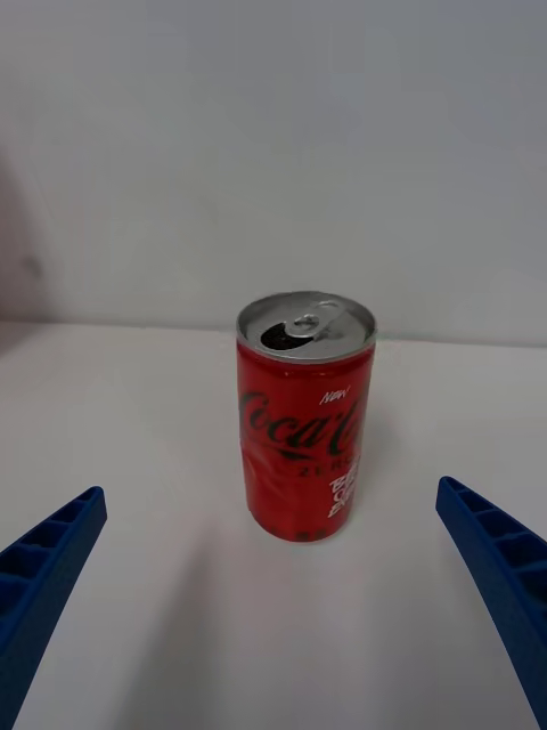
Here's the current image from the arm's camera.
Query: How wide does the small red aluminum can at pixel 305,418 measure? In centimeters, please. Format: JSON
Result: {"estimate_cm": 4.9}
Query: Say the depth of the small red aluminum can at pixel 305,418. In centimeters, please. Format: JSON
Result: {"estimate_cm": 15.9}
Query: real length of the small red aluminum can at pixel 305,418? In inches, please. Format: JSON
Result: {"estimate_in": 4.4}
